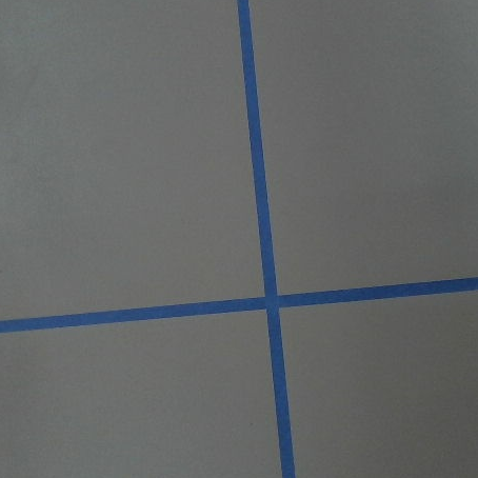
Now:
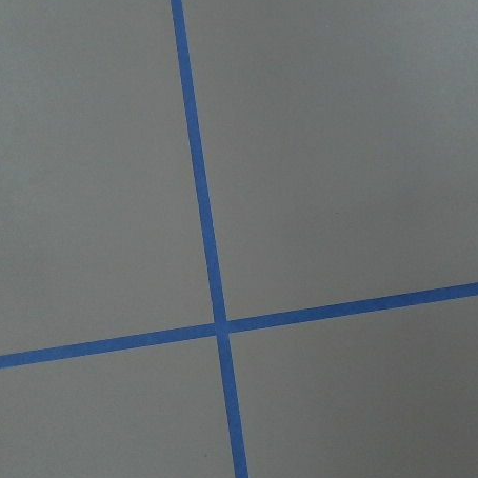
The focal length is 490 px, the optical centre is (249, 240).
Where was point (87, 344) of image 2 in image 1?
[141, 310]
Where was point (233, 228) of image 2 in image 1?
[288, 205]
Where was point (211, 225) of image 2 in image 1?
[266, 200]
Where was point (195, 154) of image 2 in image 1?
[253, 128]
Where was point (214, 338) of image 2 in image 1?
[264, 311]
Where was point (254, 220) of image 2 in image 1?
[309, 197]
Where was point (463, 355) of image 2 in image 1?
out of view
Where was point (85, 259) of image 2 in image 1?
[142, 228]
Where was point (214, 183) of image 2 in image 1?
[271, 159]
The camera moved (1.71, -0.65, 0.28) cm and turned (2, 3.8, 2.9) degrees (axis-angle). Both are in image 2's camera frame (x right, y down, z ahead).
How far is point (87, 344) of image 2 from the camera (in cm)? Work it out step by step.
In image 1: (141, 310)
Lens distortion: small
Without the rotation = (141, 310) rotated by (-2, -3.8, -2.9) degrees = (110, 335)
Disparity in x = 110 - 87 = 23 px
Pixels from centre = 110 - 249 = -139 px
Depth = (focal length * move right - pixels from centre * move ahead) / disparity = (490 * 1.71 - (-139) * 0.28) / 23 = (837.9 - (-38.92)) / 23 = 876.82 / 23 = 38.1 cm
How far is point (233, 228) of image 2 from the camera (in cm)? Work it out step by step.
In image 1: (288, 205)
Lens distortion: small
Without the rotation = (288, 205) rotated by (-2, -3.8, -2.9) degrees = (254, 221)
Disparity in x = 254 - 233 = 21 px
Pixels from centre = 254 - 249 = 5 px
Depth = (focal length * move right - pixels from centre * move ahead) / disparity = (490 * 1.71 - 5 * 0.28) / 21 = (837.9 - 1.4) / 21 = 836.5 / 21 = 39.8 cm
